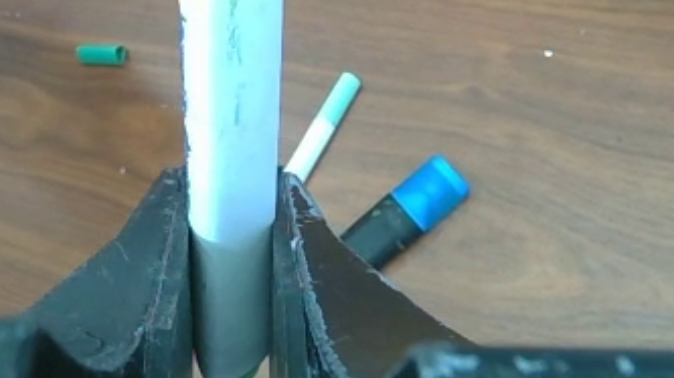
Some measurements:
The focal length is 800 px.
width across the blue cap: 34mm
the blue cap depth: 406mm
